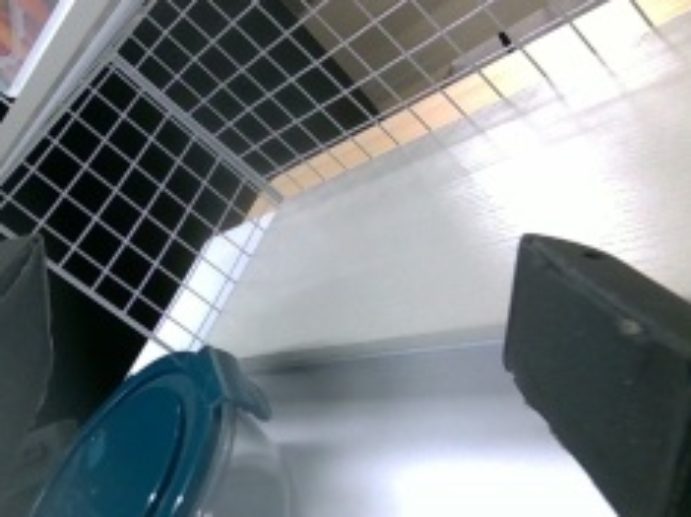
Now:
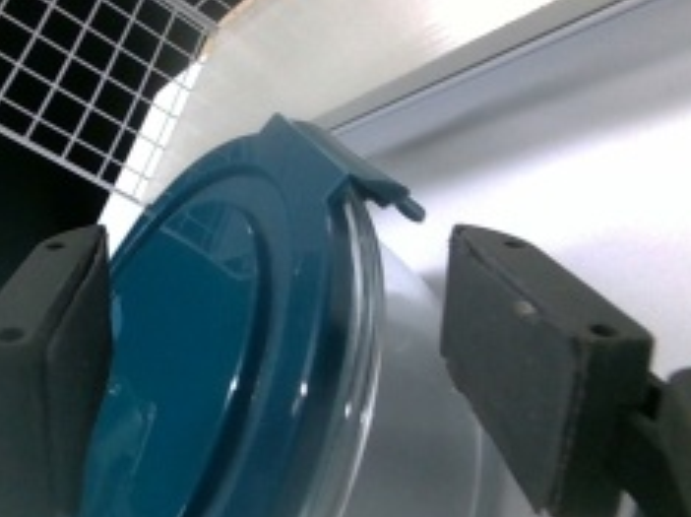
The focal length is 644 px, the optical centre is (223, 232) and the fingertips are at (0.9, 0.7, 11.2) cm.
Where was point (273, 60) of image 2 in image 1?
[345, 254]
